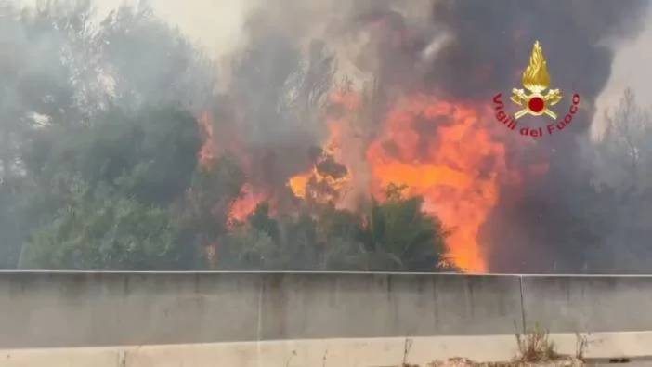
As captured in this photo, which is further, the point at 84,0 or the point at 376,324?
the point at 84,0

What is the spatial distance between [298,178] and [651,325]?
27.8ft

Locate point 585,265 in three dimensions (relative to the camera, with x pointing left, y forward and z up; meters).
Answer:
(-6.84, 14.42, -2.15)

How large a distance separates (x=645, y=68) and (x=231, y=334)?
1537cm

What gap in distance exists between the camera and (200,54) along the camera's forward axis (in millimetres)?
14711

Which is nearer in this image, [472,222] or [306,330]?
[306,330]

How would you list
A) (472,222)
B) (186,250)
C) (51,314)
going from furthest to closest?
(472,222) → (186,250) → (51,314)

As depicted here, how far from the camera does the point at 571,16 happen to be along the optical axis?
1606cm

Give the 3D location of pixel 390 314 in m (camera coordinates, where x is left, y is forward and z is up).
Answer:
(-0.84, 7.12, -1.70)

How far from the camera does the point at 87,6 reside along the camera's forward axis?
47.6 ft

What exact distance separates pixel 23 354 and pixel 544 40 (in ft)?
49.3

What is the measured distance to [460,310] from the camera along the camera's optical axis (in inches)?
290

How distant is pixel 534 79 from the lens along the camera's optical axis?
15.1 m

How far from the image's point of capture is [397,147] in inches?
577

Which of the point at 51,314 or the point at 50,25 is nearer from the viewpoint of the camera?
the point at 51,314

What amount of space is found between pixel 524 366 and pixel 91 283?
5486mm

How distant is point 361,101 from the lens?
49.1 ft

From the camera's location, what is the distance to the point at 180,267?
1244 cm

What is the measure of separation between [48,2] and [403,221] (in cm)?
1085

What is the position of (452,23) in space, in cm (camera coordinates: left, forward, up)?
(-362, 1565, 457)

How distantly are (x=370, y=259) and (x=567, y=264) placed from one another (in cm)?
536

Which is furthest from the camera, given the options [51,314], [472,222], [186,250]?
[472,222]

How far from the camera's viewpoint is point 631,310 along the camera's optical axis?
805 centimetres
